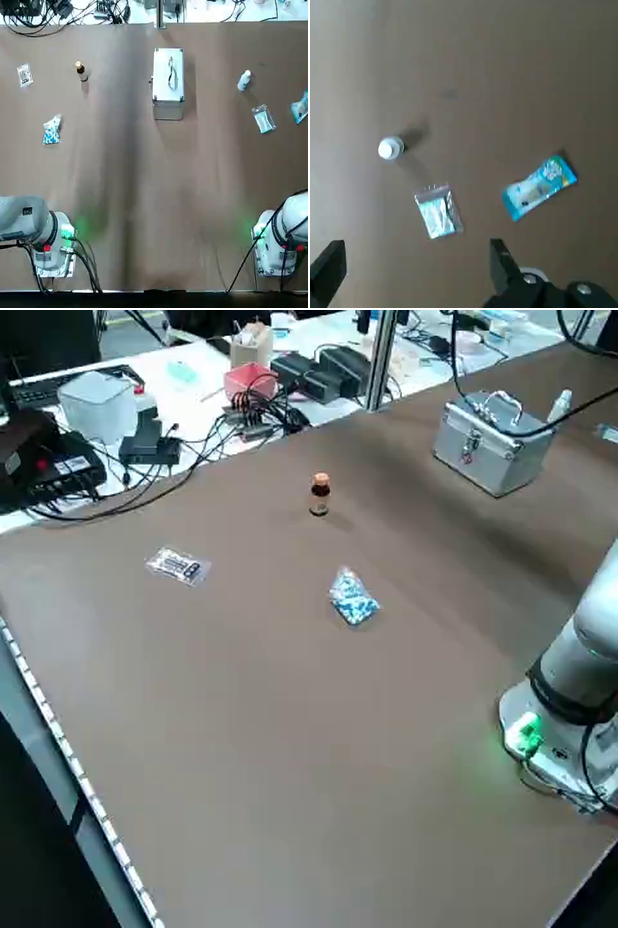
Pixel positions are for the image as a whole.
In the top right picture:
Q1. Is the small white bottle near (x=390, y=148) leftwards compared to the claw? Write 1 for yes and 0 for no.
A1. 1

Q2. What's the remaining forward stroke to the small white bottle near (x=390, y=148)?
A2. Estimated 356 mm.

